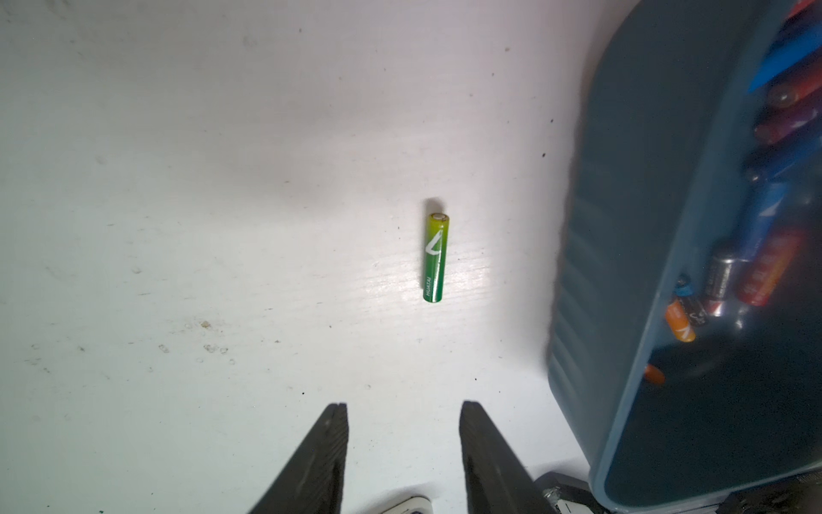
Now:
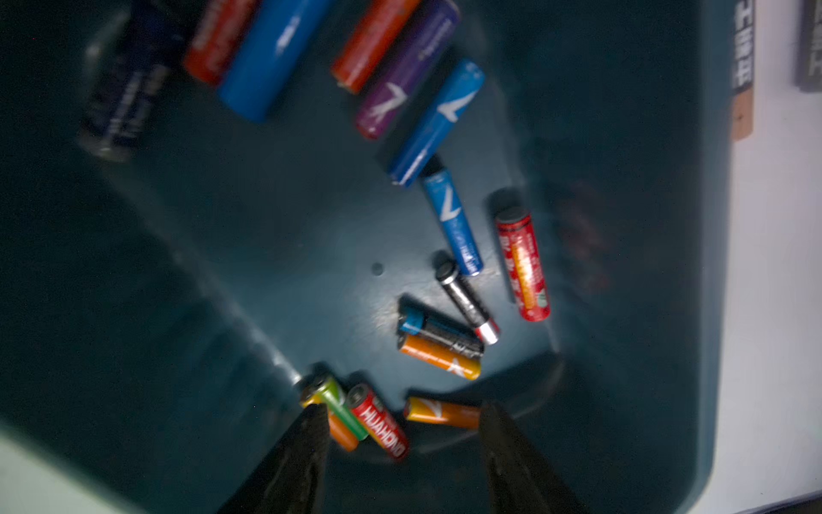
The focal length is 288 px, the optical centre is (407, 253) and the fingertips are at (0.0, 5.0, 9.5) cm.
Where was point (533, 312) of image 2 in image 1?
[757, 297]
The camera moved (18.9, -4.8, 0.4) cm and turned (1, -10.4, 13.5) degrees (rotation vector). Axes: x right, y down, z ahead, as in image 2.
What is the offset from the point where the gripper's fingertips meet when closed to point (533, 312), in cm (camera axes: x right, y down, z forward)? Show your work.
Match in image 1: (757, 297)
Lens distortion: small
Without the rotation = (757, 297) rotated by (-1, 10.4, -13.5) degrees = (927, 200)
Shift in x = 927 − 533 = 394 px
Pixels from centre = 927 − 407 = 520 px
Depth = (focal length × move right − pixels from centre × move ahead) / shift = (288 × 18.9 − 520 × 0.4) / 394 = (5443.2 − 208) / 394 = 5235.2 / 394 = 13.3 cm
Right of the camera ≈ 5.8 cm
Down from the camera ≈ 2.5 cm
From the fingertips = (right, down, depth) − fingertips = (5.8, 2.5, 13.3) − (0.0, 5.0, 9.5) = (5.8, -2.5, 3.8) cm
Between the fingers? no
